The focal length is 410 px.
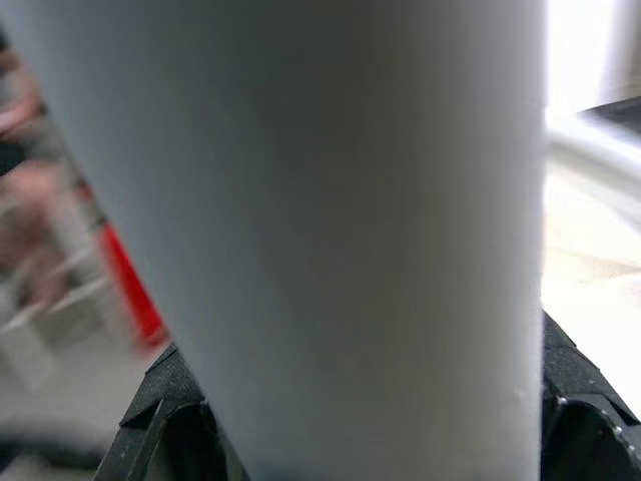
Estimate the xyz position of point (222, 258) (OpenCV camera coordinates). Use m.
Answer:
(-0.011, 0.002, 0.045)

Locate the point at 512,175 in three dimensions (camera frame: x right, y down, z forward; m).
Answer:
(0.021, -0.007, 0.044)

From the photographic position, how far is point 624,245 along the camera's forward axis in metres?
0.388

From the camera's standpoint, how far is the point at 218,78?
3.7 cm

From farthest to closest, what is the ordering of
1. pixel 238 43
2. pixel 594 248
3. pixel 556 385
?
pixel 594 248, pixel 556 385, pixel 238 43

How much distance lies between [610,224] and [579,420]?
0.440m

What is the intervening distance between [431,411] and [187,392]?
0.036m

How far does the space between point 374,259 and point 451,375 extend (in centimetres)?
2.0

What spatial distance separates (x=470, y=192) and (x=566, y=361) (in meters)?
0.041

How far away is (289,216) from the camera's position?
0.138 feet

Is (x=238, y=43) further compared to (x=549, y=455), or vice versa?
(x=549, y=455)

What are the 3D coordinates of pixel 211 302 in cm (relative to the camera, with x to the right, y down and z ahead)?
(-1.3, 0.7, 4.9)

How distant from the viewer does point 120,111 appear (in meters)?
0.040

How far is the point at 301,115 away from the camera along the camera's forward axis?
0.125 ft

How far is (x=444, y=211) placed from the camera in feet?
0.141

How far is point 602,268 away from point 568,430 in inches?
14.64

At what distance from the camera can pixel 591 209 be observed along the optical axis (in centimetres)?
44.2

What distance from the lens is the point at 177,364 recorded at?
0.069 meters

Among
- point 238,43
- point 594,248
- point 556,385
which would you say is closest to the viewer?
point 238,43

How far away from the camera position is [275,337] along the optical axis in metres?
0.049

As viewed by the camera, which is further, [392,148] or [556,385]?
[556,385]

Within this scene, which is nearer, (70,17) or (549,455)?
(70,17)
